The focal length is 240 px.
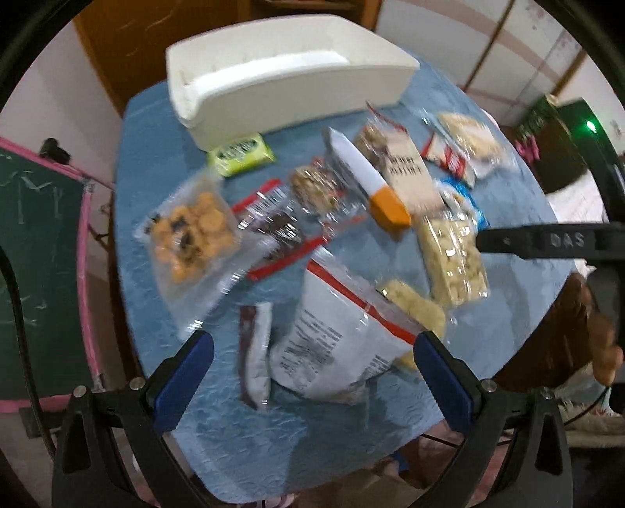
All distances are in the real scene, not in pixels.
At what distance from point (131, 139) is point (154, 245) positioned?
0.204 metres

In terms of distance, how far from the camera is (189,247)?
0.169 m

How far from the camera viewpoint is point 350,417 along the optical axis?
0.171m

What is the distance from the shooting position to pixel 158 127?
242 millimetres

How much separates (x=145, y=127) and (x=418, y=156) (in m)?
0.364

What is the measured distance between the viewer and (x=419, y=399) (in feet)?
0.573

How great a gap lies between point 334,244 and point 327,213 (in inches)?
1.16

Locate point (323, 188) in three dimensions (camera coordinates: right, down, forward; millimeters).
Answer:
(12, -71, 216)

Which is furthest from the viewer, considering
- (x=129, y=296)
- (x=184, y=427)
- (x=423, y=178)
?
(x=423, y=178)

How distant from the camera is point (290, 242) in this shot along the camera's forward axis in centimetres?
20.2

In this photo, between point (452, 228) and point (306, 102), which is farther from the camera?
point (306, 102)

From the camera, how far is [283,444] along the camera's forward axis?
0.532 feet

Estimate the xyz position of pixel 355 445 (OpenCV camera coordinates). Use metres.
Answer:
(0.040, 0.156, 0.164)

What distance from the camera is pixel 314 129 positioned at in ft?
0.789

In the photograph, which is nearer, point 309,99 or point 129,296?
point 129,296

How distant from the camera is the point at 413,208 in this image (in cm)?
21.3

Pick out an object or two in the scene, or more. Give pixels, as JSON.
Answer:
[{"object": "white pouch", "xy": [332, 344]}]

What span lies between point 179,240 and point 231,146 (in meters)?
0.121
